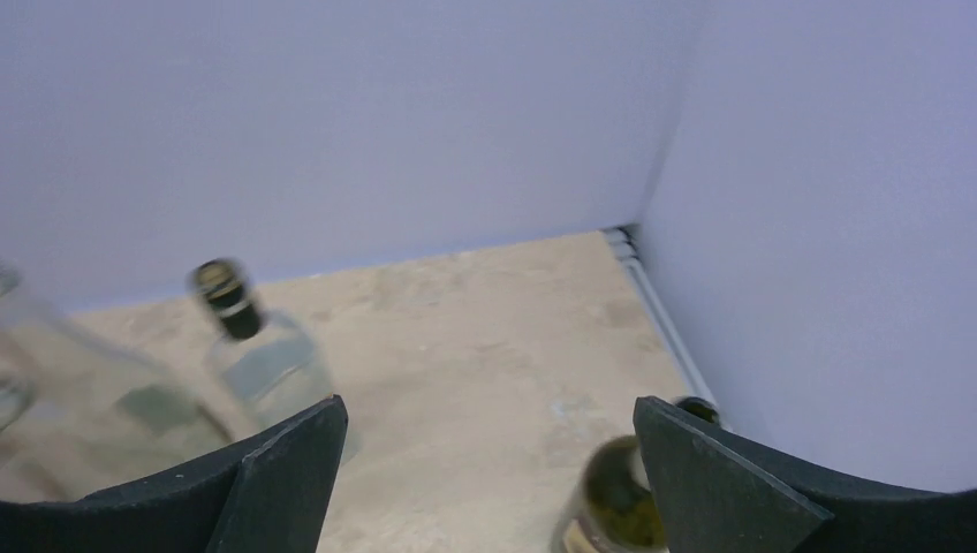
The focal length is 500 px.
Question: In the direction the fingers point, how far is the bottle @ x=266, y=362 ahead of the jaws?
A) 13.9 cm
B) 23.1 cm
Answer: A) 13.9 cm

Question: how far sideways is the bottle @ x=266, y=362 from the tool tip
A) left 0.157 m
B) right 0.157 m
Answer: A) left 0.157 m

